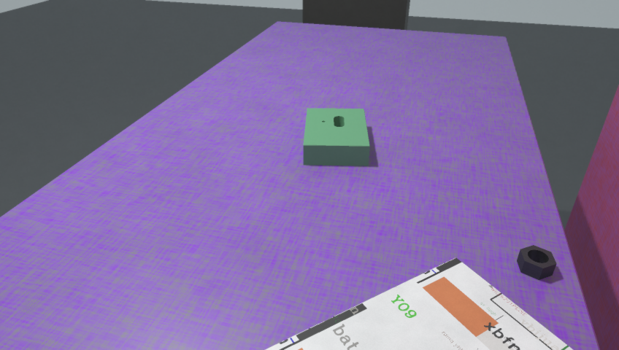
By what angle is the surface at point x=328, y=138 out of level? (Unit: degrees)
0 degrees
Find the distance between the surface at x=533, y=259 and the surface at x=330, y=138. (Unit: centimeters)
25.2 cm
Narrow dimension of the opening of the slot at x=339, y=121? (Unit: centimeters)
1.3 cm
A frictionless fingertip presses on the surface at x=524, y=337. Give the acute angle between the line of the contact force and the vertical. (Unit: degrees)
0 degrees
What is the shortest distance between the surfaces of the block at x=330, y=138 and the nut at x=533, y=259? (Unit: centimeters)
19.9 cm
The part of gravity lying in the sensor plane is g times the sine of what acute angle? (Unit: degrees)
58 degrees
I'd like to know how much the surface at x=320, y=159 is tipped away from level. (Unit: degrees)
90 degrees
